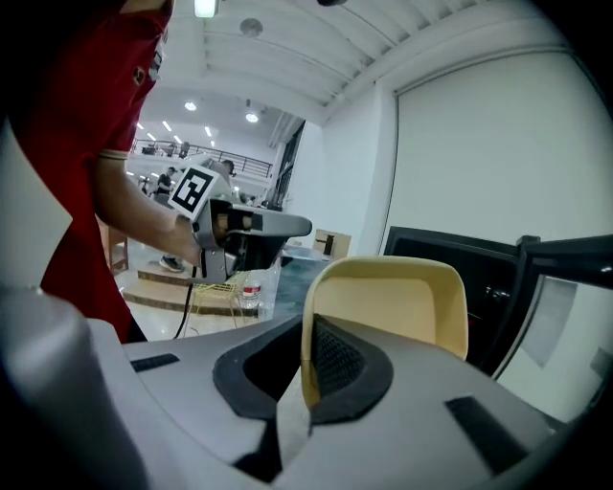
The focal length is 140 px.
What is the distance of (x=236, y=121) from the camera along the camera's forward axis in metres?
4.66

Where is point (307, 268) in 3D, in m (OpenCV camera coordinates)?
(-0.002, 0.151, 0.888)

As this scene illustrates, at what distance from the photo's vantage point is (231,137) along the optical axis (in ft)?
16.92

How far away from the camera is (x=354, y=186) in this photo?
3.835 feet

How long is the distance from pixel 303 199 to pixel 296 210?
248mm

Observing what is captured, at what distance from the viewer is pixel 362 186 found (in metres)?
1.09

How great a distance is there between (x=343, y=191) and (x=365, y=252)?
619mm

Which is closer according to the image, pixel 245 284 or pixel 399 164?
pixel 399 164

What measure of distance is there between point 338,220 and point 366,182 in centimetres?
42.1

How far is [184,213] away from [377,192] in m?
1.19

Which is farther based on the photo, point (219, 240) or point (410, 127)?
point (410, 127)

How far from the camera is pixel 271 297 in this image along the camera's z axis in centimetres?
91.2

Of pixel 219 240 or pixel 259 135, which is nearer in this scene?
pixel 219 240

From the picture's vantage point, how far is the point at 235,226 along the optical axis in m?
0.18

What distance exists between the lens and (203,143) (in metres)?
5.14

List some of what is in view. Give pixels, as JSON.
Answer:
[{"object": "container", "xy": [393, 299]}]

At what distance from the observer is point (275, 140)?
5.52 meters

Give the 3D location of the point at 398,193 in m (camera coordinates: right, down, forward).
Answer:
(0.727, -0.406, 1.014)
